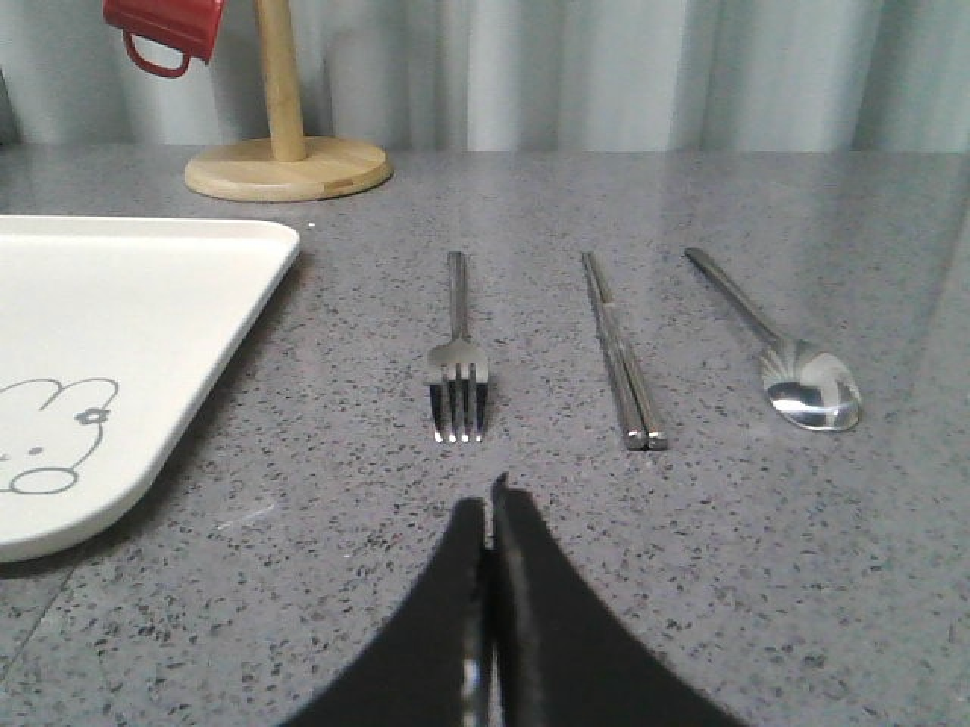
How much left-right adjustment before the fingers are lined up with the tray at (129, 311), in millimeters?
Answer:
Estimate: 171 millimeters to the left.
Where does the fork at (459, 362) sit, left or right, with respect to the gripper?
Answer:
Left, that's it.
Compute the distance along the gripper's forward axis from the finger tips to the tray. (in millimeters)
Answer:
240 millimeters along the approach axis.
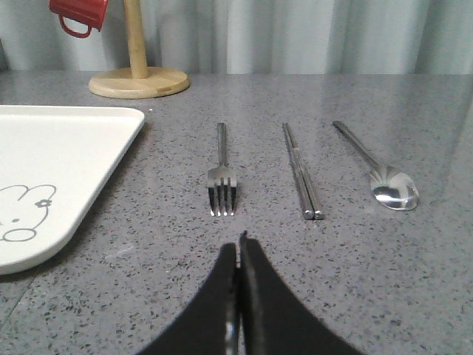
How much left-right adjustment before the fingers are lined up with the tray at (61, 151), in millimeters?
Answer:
Estimate: 172 millimeters to the left.
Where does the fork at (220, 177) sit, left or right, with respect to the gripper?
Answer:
Left, that's it.
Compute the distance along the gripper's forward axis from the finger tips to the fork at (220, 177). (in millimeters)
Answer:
171 millimeters along the approach axis.
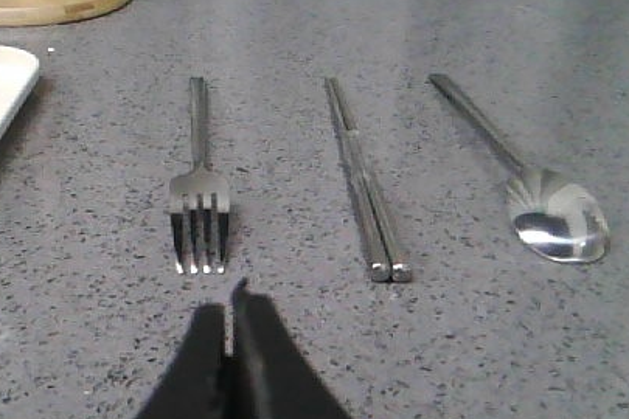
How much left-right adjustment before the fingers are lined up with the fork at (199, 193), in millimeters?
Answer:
Estimate: 12 millimeters to the left.
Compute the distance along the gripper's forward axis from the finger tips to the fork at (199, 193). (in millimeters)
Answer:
172 millimeters along the approach axis.
